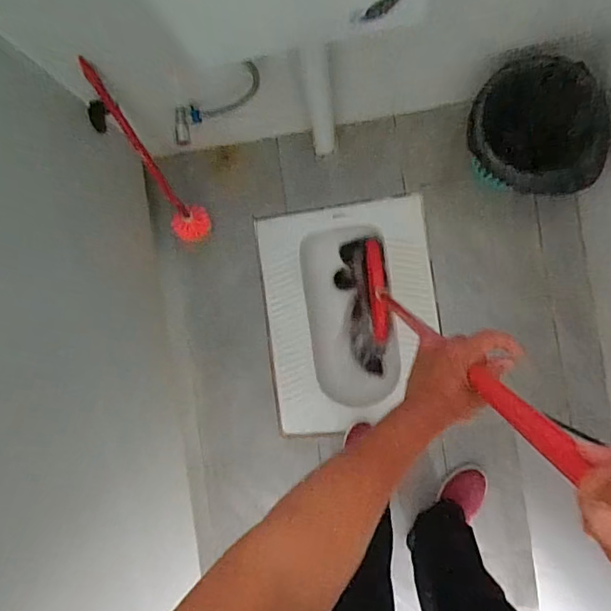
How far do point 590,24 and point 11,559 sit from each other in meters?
1.43

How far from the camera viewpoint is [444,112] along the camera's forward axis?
1.13 m

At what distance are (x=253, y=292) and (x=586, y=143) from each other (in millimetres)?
856

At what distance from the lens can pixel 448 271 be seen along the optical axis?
1224 mm

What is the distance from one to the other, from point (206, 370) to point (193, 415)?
12.9 centimetres

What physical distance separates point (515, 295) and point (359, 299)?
41.3 cm

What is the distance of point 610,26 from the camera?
866 millimetres

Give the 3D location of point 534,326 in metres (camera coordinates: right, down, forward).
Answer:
(0.584, 0.053, 1.203)

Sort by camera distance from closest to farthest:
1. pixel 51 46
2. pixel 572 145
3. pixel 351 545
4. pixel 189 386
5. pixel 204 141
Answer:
pixel 351 545 < pixel 51 46 < pixel 572 145 < pixel 204 141 < pixel 189 386

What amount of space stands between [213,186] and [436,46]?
620 millimetres

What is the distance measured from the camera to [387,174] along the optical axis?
48.51 inches

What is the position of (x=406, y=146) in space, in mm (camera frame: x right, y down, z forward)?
(256, -403, 1196)

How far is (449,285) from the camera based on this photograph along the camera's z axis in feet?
4.01

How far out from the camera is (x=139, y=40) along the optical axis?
36.69 inches

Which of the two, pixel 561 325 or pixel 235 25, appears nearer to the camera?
pixel 235 25

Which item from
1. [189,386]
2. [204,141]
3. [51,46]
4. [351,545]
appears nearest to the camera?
[351,545]

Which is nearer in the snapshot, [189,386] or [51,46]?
[51,46]

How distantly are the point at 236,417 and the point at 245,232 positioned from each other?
512mm

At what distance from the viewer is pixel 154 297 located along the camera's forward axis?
3.944 ft

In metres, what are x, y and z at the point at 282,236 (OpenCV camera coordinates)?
(-0.065, -0.191, 1.315)

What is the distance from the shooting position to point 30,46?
0.79m

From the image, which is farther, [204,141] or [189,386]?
[189,386]

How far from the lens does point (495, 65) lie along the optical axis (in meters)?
1.03
